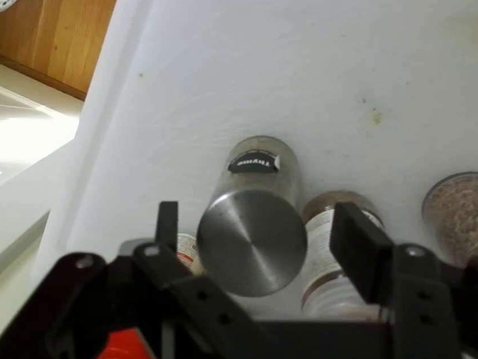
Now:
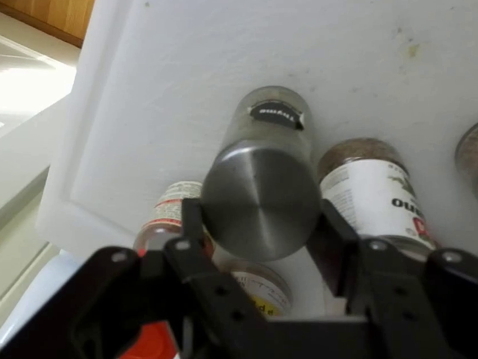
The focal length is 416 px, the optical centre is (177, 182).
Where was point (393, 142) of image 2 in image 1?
[368, 197]
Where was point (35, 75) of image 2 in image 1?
[33, 124]
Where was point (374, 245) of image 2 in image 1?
on the gripper
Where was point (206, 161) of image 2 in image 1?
[196, 214]
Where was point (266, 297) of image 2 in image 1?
hidden
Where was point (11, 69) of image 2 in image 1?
[10, 118]
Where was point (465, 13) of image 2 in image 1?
[419, 87]
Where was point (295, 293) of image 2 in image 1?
hidden
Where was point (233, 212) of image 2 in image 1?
moved
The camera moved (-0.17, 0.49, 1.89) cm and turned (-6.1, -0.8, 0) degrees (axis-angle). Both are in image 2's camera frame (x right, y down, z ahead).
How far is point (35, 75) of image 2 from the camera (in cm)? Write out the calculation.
In image 1: (33, 124)
Lens distortion: small
Corrected for the turn = (33, 124) rotated by (6.1, 0.8, 0) degrees = (37, 78)
Parallax in y = 78 - 75 = 3 px, too small to triangulate
Depth by eye: about 108.5 cm
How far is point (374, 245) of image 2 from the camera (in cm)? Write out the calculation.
In image 1: it moves with the camera, so can't triangulate
Depth by eye: about 12.4 cm
